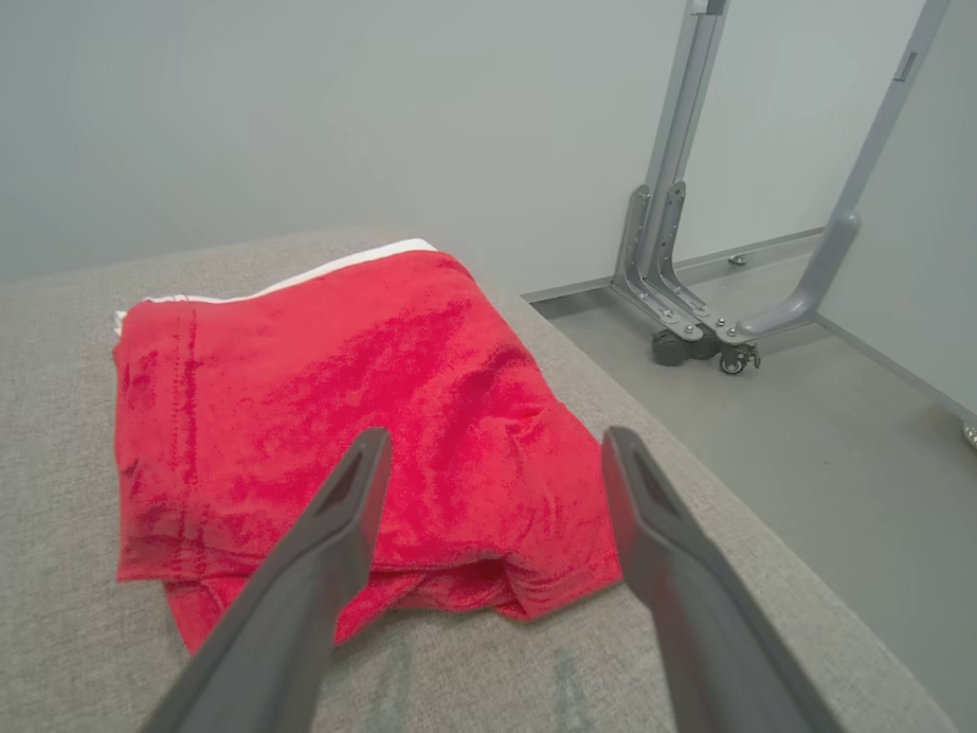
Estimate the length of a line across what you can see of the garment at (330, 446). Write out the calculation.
True size ≈ 14.7 cm
Opposite edges: (118, 472), (575, 418)
Size in pixels = √((575 − 118)² + (472 − 418)²) = 460 px
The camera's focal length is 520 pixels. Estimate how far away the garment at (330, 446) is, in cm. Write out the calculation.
Depth = focal length × true size ÷ size in pixels = 520 × 14.7 ÷ 460 = 16.6 cm
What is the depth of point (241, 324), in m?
0.189
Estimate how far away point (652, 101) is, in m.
0.750
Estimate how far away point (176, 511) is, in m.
0.114
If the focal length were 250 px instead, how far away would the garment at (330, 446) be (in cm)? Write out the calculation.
Depth = focal length × true size ÷ size in pixels = 250 × 14.7 ÷ 460 = 8.0 cm
